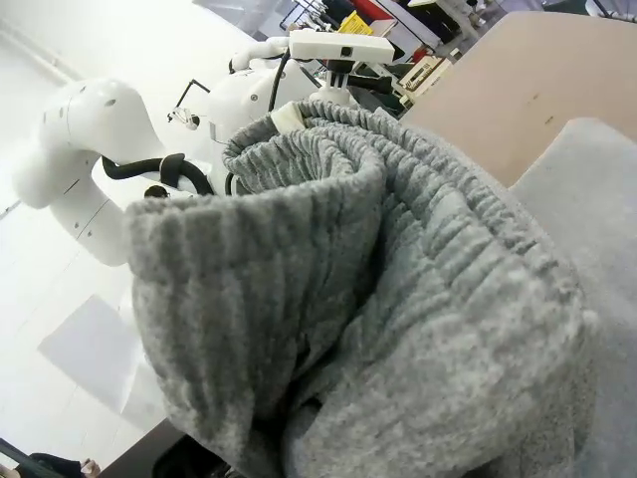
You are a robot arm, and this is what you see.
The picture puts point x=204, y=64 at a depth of 3.21 m.
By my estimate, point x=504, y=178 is 0.32 m from the camera.
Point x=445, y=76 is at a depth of 0.60 m.
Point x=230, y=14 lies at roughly 4.06 m from the camera.
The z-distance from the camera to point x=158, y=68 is 3.03 m.
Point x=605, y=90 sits 0.24 m from the camera.
